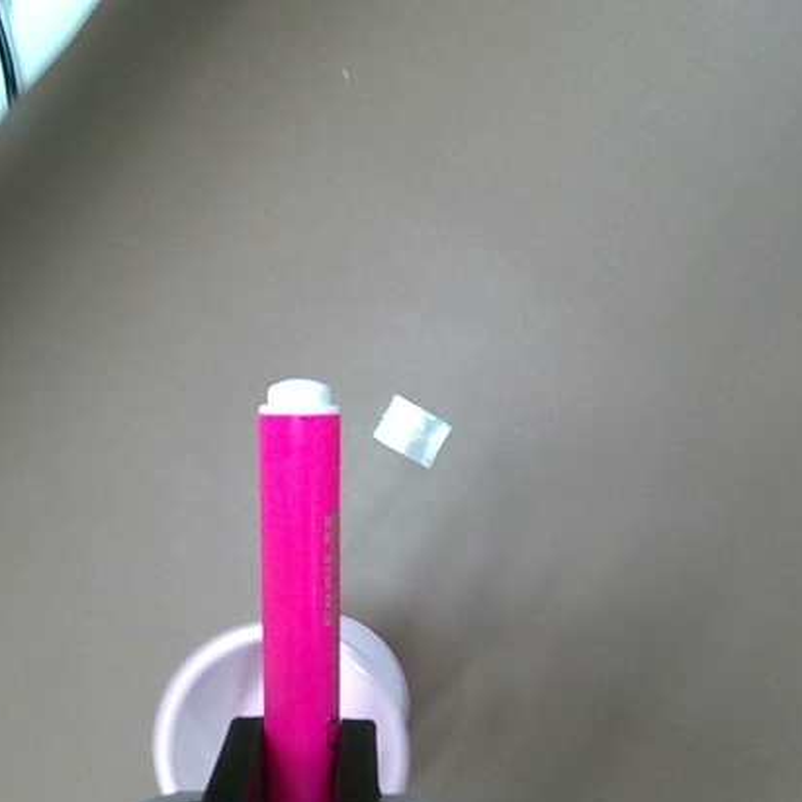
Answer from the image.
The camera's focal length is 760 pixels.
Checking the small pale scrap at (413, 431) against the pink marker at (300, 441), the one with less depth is the pink marker.
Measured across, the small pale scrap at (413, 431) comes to 3.1cm.
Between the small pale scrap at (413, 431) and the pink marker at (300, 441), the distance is 24.4cm.
